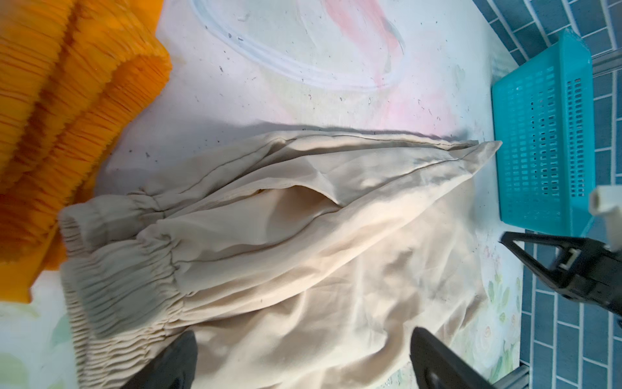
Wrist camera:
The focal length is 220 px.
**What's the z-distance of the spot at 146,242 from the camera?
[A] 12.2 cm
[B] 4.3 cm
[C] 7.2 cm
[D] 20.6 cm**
A

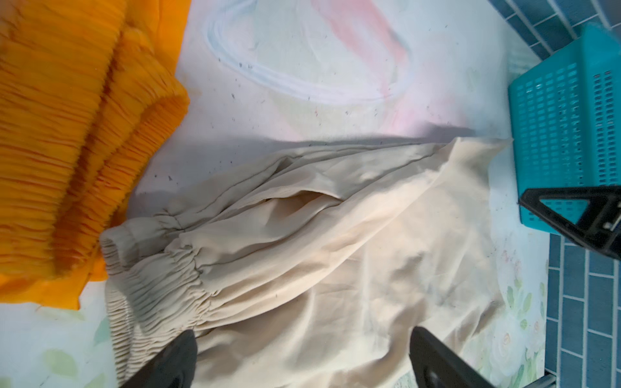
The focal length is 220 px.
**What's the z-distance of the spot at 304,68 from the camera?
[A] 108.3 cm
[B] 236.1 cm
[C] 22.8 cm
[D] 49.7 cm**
C

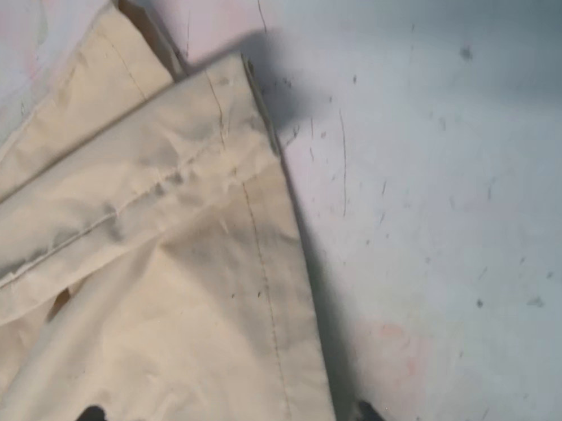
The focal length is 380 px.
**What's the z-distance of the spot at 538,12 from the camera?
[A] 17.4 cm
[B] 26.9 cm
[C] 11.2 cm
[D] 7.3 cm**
A

